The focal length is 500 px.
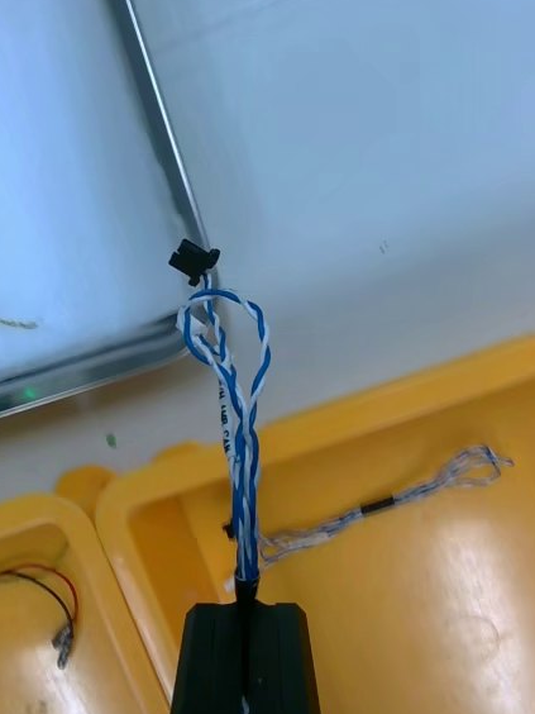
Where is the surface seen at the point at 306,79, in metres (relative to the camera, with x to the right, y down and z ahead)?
(0.020, -0.146, 0.267)

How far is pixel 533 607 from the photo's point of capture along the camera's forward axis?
0.928 ft

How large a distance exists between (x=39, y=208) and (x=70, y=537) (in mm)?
181

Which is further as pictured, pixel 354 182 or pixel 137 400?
pixel 137 400

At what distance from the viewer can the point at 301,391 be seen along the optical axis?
28.4cm

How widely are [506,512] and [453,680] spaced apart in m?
0.108

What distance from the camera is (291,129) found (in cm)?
27.1

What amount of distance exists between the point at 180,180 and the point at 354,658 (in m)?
0.287

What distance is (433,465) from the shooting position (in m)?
0.280

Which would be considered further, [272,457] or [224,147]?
[224,147]

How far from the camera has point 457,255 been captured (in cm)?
27.2

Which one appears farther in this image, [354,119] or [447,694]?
[447,694]

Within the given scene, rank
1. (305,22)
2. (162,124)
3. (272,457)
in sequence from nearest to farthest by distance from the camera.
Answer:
(272,457) → (162,124) → (305,22)

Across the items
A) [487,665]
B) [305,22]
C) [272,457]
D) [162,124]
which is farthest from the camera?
[487,665]

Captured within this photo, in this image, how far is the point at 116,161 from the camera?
27.6cm

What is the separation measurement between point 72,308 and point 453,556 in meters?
0.260

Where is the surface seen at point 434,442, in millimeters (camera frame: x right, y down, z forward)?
(92, 47, 279)

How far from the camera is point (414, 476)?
281 mm

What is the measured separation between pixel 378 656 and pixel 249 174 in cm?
28.8

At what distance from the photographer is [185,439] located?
29.1 cm

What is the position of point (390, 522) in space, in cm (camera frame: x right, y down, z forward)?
(7.0, 9.4, 28.3)

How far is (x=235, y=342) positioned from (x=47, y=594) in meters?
0.200

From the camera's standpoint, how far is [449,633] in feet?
0.944
